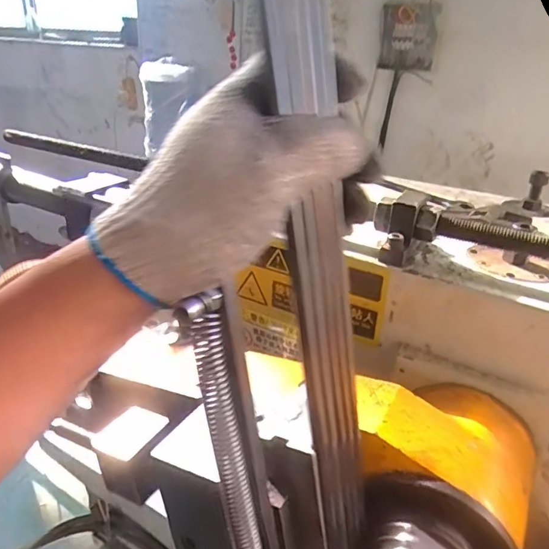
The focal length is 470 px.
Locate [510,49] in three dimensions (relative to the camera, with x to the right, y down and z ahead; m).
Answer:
(0.742, -0.707, 1.479)

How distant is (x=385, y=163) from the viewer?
1827 mm

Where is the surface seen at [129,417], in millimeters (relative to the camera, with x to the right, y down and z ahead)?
(-152, 149, 492)

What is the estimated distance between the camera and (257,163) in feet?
0.649

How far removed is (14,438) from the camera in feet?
0.813

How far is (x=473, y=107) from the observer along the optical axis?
1584 mm

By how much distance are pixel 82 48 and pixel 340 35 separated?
115.3cm

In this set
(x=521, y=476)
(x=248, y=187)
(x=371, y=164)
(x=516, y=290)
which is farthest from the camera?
(x=516, y=290)

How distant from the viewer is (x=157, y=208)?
20.6 cm

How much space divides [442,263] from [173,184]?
1.218ft

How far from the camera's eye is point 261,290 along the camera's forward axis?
579 millimetres

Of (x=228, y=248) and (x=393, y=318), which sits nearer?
(x=228, y=248)

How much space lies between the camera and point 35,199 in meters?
1.001

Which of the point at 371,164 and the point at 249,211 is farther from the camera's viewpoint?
the point at 371,164

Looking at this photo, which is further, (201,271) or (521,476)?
(521,476)

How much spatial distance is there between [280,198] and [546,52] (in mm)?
1610

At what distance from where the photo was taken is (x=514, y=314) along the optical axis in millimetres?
440

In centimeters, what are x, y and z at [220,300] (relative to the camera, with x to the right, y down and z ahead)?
(-2.7, 1.3, 23.6)

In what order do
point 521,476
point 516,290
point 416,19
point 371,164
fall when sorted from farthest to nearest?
point 416,19 > point 516,290 > point 521,476 > point 371,164

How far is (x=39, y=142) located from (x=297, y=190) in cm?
69.2

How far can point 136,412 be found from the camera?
1.615 ft

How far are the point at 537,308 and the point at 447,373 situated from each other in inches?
4.08
